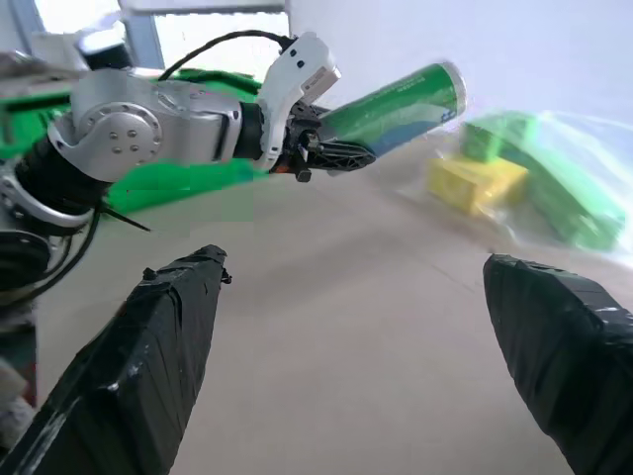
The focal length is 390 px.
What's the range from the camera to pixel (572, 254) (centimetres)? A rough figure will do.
43
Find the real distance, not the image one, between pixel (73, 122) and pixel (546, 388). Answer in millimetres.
296
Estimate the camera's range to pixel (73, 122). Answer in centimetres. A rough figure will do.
26
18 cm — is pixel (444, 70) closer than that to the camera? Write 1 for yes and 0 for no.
0
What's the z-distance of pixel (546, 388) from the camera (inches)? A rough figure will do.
3
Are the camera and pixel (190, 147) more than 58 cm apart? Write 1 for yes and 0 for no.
0
